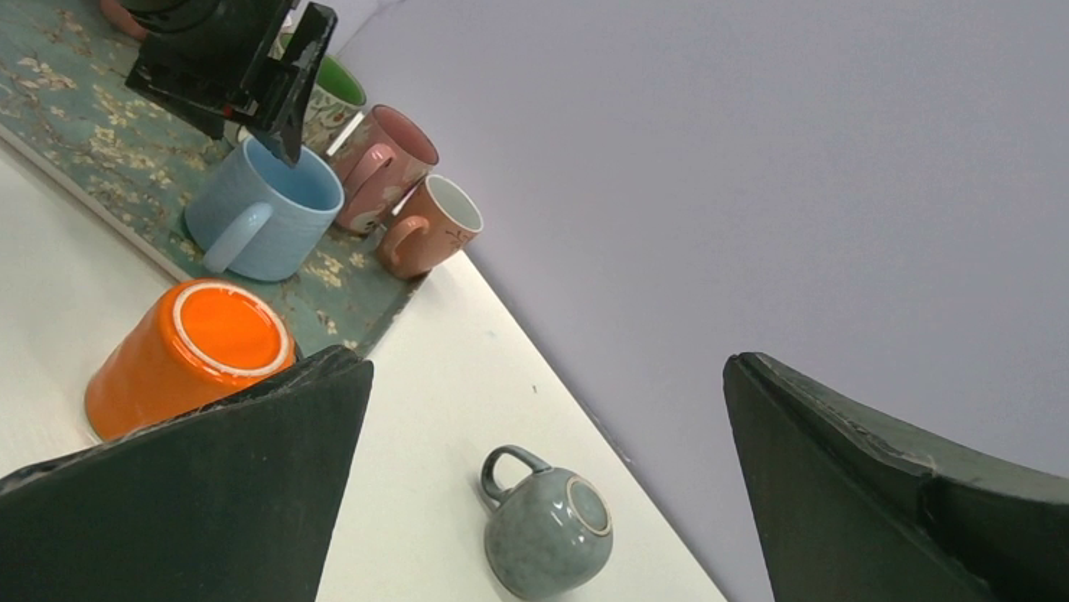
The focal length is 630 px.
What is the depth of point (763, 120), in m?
0.709
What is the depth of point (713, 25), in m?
0.723
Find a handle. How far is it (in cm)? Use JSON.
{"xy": [244, 227], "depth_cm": 46.1}
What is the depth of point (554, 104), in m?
0.811
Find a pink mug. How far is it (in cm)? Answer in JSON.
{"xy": [384, 159], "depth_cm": 59.6}
